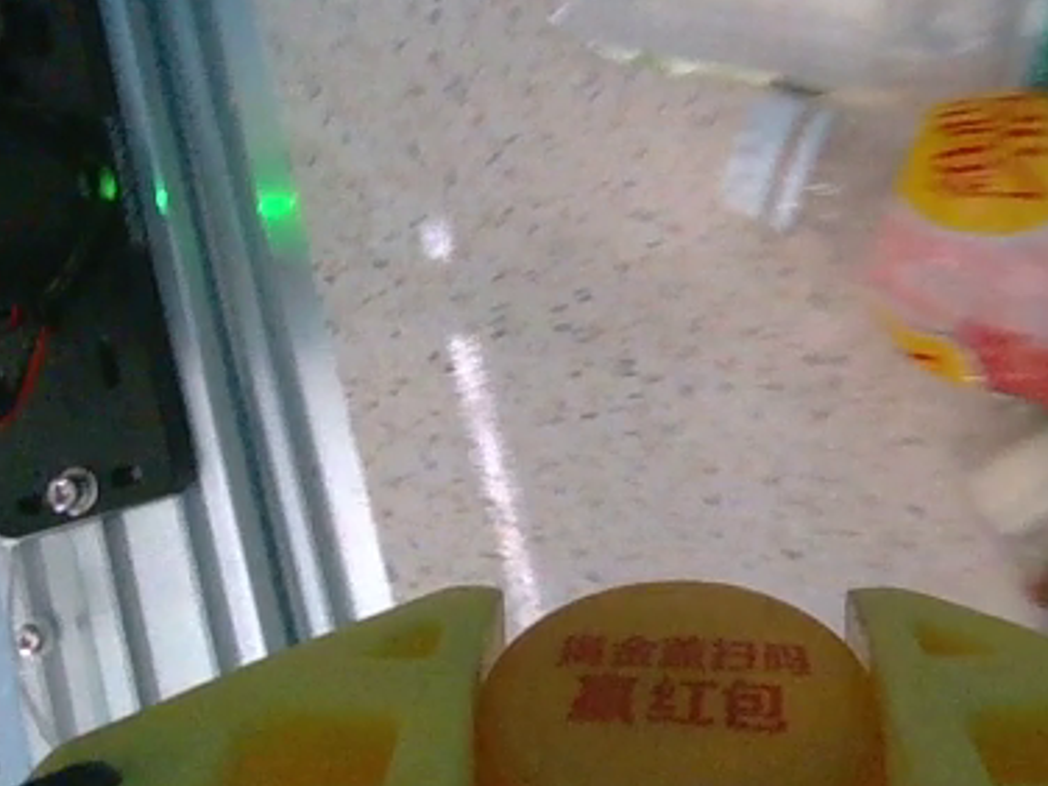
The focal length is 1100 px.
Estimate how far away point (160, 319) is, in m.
0.332
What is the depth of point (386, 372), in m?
0.321
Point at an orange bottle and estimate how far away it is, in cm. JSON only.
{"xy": [675, 776], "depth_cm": 7.3}
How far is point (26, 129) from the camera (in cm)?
31.0
